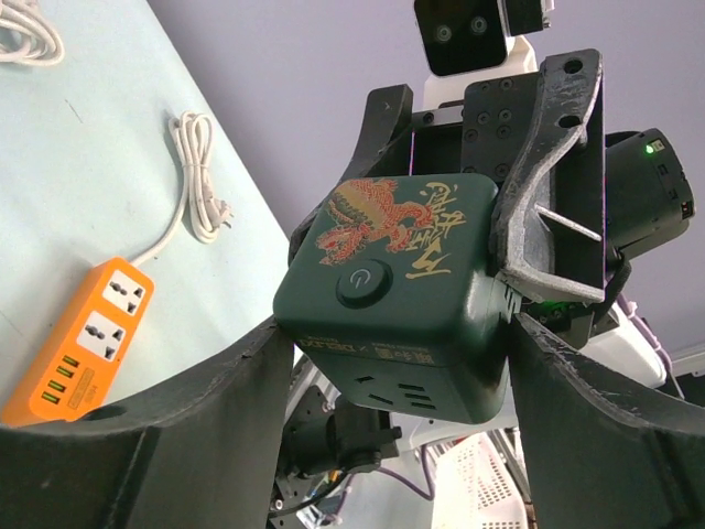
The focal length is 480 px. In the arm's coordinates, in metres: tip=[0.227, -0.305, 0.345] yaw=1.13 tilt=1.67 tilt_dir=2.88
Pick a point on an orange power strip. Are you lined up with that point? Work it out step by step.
Orange power strip: at (66, 380)
Where the gripper would land, going straight down: (403, 325)
Offset right in the picture ~ 0.025 m, ignoring height (the point only appears left of the landing spot because of the viewpoint)
Offset up in the picture ~ 0.118 m, ignoring height (the point only appears below the landing spot because of the viewpoint)
Picture right, in the arm's axes = (cos(yaw), sin(yaw)) = (cos(1.13), sin(1.13)) = (0.427, 0.904)
Picture up, in the arm's axes = (-sin(yaw), cos(yaw)) = (-0.904, 0.427)
Move = offset right * picture right + offset up * picture up = 0.025 * (0.427, 0.904) + 0.118 * (-0.904, 0.427) = (-0.096, 0.073) m
New position = tip + move = (0.227, -0.305) + (-0.096, 0.073) = (0.131, -0.232) m
Length of the move = sqrt((-0.096)**2 + 0.073**2) = 0.121 m
Lined up (within 0.02 m)? 0.121 >= 0.02, so no
